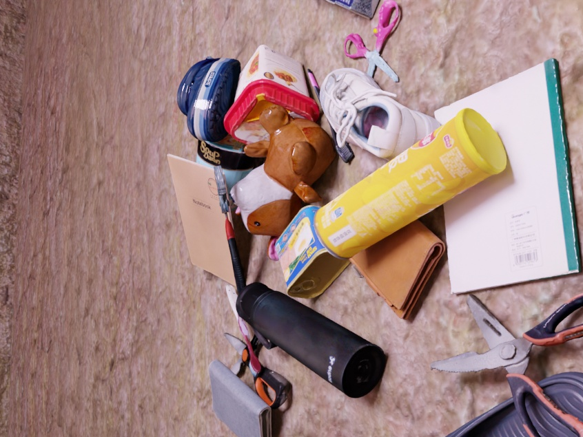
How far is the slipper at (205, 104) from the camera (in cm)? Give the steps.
Edges: (215, 58), (198, 140)
True span across the line of sight ≈ 13.3 cm
Apparent span = √((215 − 198)² + (140 − 58)²) = 84 px
Focal length ≈ 630 px
Distance from the camera = focal length × true span ÷ apparent span = 630 × 13.3 ÷ 84 = 99.8 cm
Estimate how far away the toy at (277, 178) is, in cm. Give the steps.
Edges: (301, 118), (264, 236)
True span across the line of sight ≈ 17.4 cm
Apparent span = √((301 − 264)² + (236 − 118)²) = 124 px
Distance from the camera = focal length × true span ÷ apparent span = 630 × 17.4 ÷ 124 = 88.4 cm
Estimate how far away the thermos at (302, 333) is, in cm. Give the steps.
Edges: (240, 290), (379, 383)
True span across the line of sight ≈ 21.8 cm
Apparent span = √((379 − 240)² + (383 − 290)²) = 167 px
Distance from the camera = focal length × true span ÷ apparent span = 630 × 21.8 ÷ 167 = 82.2 cm
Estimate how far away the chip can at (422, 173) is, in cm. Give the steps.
Edges: (318, 234), (497, 133)
True span across the line of sight ≈ 21.8 cm
Apparent span = √((497 − 318)² + (234 − 133)²) = 206 px
Distance from the camera = focal length × true span ÷ apparent span = 630 × 21.8 ÷ 206 = 66.7 cm
